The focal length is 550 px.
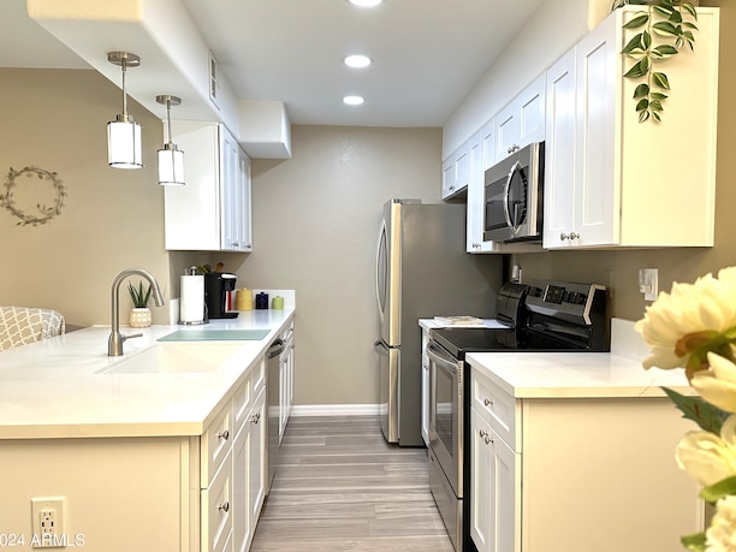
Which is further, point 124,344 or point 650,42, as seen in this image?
point 124,344

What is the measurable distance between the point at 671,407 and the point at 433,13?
185cm

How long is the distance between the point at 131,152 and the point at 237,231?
178cm

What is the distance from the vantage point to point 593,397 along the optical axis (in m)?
1.76

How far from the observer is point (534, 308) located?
2954 millimetres

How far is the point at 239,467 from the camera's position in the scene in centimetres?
204

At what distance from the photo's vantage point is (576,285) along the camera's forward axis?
2.54 meters

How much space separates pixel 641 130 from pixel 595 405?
0.90 metres

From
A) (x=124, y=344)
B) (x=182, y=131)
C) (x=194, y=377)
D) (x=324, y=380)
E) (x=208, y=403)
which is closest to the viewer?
(x=208, y=403)

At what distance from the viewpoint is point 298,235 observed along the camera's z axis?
457 centimetres

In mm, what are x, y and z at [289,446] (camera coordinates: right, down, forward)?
(-547, 1188, 3816)

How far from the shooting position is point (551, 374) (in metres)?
1.91

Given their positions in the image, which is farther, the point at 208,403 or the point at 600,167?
the point at 600,167

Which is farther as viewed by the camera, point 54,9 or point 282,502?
point 282,502

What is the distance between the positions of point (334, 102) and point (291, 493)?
2.57 m

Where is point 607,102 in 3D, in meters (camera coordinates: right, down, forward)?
(0.79, -0.57, 1.80)

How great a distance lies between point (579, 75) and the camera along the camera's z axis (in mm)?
2000

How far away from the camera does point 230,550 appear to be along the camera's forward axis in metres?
1.81

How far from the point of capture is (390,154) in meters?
4.59

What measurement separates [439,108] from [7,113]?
107 inches

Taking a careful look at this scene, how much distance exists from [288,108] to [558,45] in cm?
230

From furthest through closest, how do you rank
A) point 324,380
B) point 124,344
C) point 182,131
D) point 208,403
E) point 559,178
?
1. point 324,380
2. point 182,131
3. point 124,344
4. point 559,178
5. point 208,403

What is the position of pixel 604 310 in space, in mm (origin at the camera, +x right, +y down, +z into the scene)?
(1024, 151, 2367)
